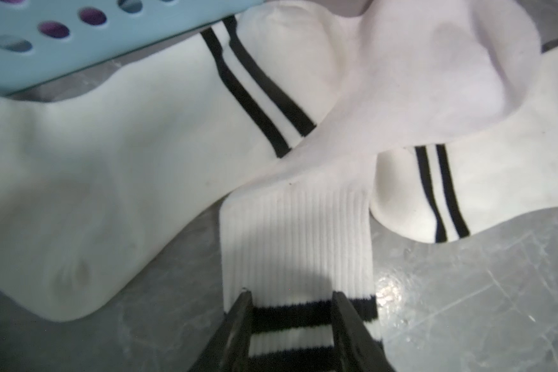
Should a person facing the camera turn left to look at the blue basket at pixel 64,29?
No
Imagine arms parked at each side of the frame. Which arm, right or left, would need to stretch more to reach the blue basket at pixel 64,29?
Right
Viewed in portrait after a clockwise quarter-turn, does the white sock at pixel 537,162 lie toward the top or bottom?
Bottom
